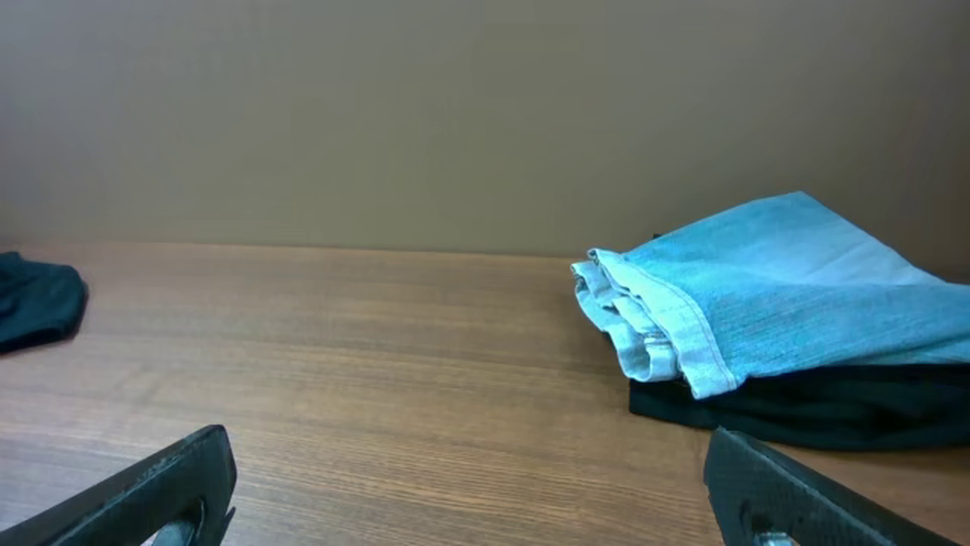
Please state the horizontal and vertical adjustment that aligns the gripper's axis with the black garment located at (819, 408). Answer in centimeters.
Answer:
Right by 23.4 cm, down by 15.6 cm
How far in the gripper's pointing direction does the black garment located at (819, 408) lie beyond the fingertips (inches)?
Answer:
7.8 in
